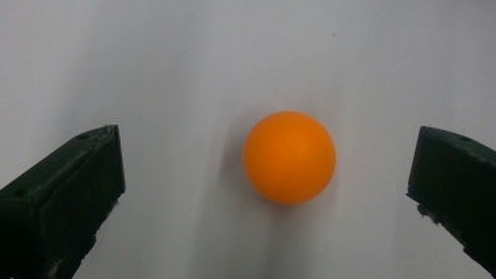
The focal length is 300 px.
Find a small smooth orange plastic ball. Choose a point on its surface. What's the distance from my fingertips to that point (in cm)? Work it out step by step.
Where the fingertips would meet: pixel (264, 136), depth ≈ 11.4 cm
Small smooth orange plastic ball: pixel (289, 157), depth ≈ 11.4 cm
Ahead = object depth - fingertip depth = 11.4 - 11.4 = 0.0 cm
Right of the fingertips ≈ 1.0 cm
Down from the fingertips ≈ 0.9 cm
Total distance = sqrt(ahead^2 + right^2 + down^2) = sqrt(0.0^2 + 1.0^2 + 0.9^2) = 1.3 cm
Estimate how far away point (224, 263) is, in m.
0.142
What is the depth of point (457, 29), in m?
0.164
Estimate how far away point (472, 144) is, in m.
0.073
